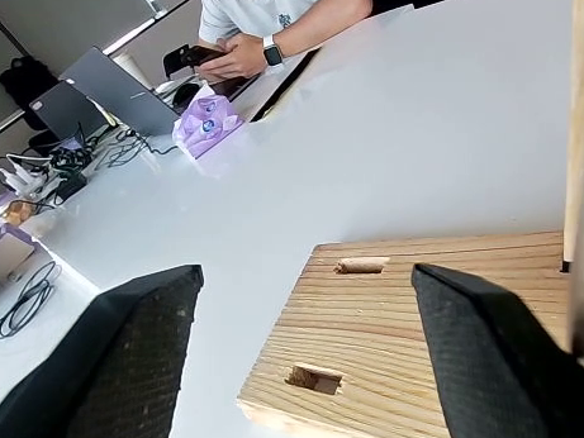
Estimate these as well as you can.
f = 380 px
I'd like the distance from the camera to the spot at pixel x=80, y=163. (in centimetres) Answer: Approximately 114.1 cm.
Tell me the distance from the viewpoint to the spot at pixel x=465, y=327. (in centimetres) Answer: Approximately 7.0 cm.
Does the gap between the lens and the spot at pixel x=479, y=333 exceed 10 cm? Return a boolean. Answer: False
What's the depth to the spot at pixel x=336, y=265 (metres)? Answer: Approximately 0.258 m.
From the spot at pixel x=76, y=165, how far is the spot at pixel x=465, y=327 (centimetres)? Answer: Approximately 125.0 cm.
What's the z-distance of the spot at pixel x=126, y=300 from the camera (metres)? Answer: Approximately 0.070 m.
